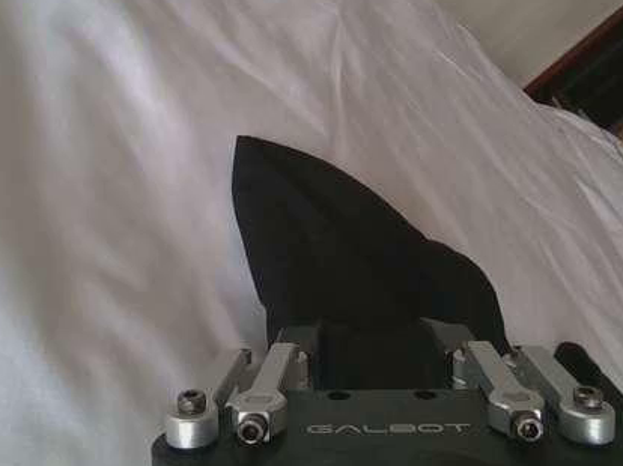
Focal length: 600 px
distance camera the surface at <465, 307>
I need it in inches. Relative to the camera, the surface at <465, 307> sits at a depth of 14.2 in.
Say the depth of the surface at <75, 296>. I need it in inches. The surface at <75, 296> lies at roughly 8.2 in from the camera.
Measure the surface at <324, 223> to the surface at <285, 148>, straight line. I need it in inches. The distance of the surface at <324, 223> from the surface at <285, 148> is about 2.1 in.
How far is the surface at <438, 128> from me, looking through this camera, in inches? The surface at <438, 128> sits 25.7 in from the camera.
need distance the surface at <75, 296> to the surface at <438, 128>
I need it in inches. The distance separating the surface at <75, 296> and the surface at <438, 128> is roughly 20.4 in.
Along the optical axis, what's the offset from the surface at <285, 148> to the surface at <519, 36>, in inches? The front-to-back separation from the surface at <285, 148> back to the surface at <519, 36> is 118.7 in.
